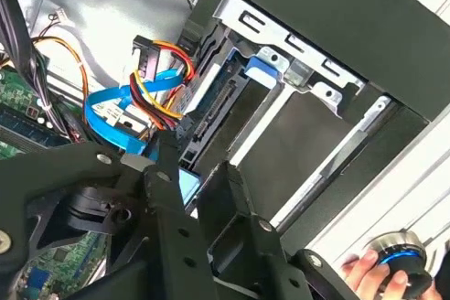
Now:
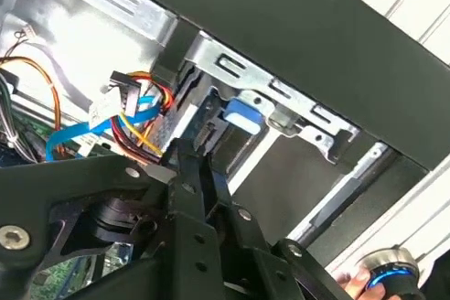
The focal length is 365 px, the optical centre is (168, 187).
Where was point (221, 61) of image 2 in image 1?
[244, 18]
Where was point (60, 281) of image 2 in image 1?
[79, 257]
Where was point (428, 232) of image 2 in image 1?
[435, 216]
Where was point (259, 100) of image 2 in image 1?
[276, 57]
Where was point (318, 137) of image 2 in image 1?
[328, 93]
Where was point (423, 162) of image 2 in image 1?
[422, 112]
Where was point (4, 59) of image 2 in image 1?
[38, 39]
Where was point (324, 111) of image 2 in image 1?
[334, 64]
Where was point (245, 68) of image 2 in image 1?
[265, 24]
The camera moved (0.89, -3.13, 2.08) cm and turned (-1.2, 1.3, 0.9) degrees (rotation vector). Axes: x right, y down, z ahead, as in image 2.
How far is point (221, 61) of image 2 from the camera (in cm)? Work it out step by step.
Same point in image 1: (244, 18)
Lens distortion: small
Corrected for the turn = (244, 18) rotated by (1.2, -1.3, -0.9) degrees = (233, 8)
Parallax in y = 8 - 61 = -53 px
Pixels from centre = 8 - 187 = -179 px
Depth = (focal length * move down - pixels from centre * move ahead) / parallax = (365 * (-3.13) - (-179) * 2.08) / (-53) = (-1142.45 - (-372.32)) / (-53) = -770.13 / (-53) = 14.5 cm
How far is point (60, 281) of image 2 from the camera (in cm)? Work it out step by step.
Same point in image 1: (79, 257)
Lens distortion: small
Corrected for the turn = (79, 257) rotated by (1.2, -1.3, -0.9) degrees = (72, 251)
Parallax in y = 251 - 281 = -30 px
Pixels from centre = 251 - 187 = 64 px
Depth = (focal length * move down - pixels from centre * move ahead) / parallax = (365 * (-3.13) - 64 * 2.08) / (-30) = (-1142.45 - 133.12) / (-30) = -1275.57 / (-30) = 42.5 cm
